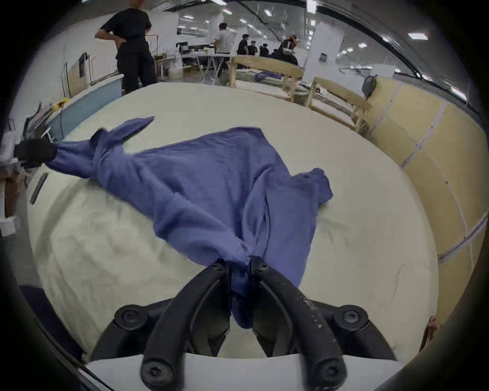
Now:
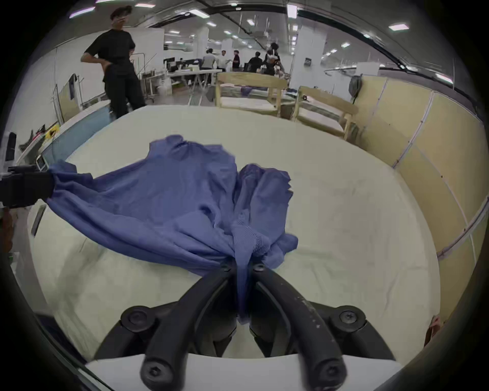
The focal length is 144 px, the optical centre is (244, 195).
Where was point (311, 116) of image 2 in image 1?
[323, 107]
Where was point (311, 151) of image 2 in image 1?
[325, 135]
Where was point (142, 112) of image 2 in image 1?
[155, 88]
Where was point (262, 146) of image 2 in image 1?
[279, 124]
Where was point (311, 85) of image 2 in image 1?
[326, 77]
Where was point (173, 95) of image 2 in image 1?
[184, 78]
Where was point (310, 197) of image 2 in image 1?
[325, 173]
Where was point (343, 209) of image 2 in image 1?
[356, 190]
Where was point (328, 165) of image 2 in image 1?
[341, 150]
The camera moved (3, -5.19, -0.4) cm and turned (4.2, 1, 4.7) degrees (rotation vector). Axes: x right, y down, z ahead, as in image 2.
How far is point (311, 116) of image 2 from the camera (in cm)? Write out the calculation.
Match in image 1: (323, 107)
Lens distortion: too large to triangulate
Depth by eye ≈ 109.2 cm
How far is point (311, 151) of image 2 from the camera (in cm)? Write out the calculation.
Match in image 1: (325, 135)
Lens distortion: too large to triangulate
Depth by eye ≈ 50.1 cm
